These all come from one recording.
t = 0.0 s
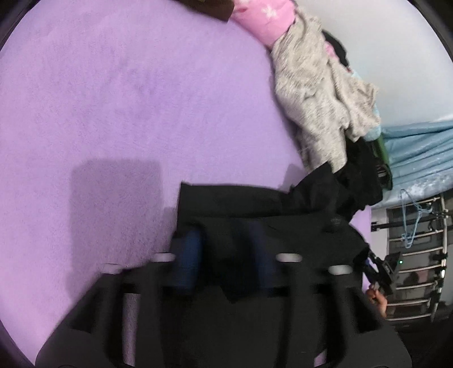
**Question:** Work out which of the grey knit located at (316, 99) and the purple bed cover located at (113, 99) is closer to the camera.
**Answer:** The purple bed cover is nearer the lens.

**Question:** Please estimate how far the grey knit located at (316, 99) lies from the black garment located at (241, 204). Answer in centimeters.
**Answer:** approx 29.2 cm

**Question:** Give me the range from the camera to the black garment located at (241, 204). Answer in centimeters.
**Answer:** I'd estimate 20.7 cm.

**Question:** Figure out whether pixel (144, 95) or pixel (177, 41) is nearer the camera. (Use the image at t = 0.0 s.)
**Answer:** Going with pixel (144, 95).

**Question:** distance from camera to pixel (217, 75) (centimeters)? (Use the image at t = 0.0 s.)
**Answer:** 25.4 cm or so.

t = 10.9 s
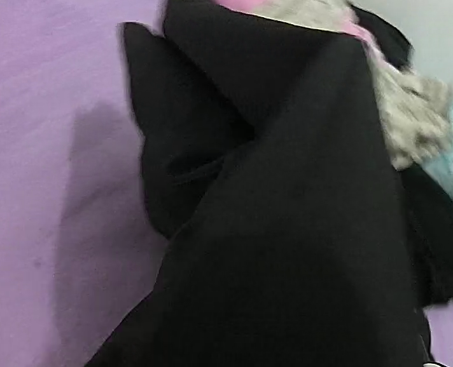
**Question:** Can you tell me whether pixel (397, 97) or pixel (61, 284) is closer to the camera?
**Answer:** It's pixel (61, 284).

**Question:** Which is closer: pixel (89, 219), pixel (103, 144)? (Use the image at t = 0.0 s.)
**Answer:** Pixel (89, 219) is closer.

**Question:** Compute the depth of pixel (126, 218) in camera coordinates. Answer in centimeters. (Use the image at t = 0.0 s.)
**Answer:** Its depth is about 13.7 cm.

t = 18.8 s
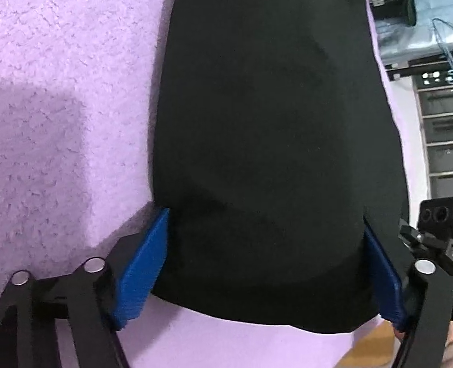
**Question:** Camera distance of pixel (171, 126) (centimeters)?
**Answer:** Close to 11.1 cm.

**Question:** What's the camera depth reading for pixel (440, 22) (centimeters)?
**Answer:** Approximately 68.6 cm.

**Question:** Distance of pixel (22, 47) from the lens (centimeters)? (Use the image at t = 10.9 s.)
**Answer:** It's 34.7 cm away.

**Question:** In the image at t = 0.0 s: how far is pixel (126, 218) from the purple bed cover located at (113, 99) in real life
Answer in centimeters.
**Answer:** About 13.4 cm.

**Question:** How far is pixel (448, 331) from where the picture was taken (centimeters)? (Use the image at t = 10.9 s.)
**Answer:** It's roughly 57.2 cm from the lens.

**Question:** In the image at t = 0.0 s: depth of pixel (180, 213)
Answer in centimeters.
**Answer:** Approximately 16.9 cm.

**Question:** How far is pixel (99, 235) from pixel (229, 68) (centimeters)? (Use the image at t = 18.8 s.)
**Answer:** approx 7.9 cm

